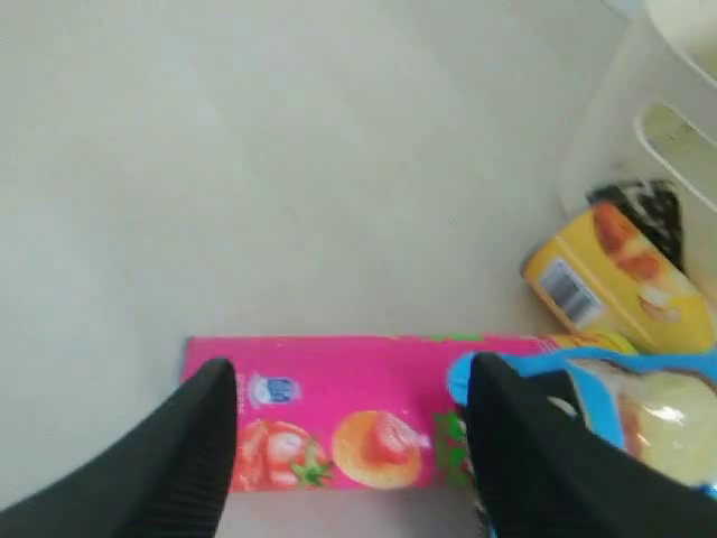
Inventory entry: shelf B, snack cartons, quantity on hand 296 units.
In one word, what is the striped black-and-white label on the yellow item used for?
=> Scanning
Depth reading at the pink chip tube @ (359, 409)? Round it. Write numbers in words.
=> Twenty-three centimetres
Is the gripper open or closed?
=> It is open
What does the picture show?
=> A gripper's two dark fingers reach over a pale surface with a bright pink package, a small yellow can-like item, a blue-edged object and part of a white container.
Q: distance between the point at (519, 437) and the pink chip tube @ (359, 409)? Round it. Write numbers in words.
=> Fifteen centimetres
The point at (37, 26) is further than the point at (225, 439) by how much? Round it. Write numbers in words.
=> Thirty-four centimetres
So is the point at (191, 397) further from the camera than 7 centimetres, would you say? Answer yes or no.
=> Yes
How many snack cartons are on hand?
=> 296 units
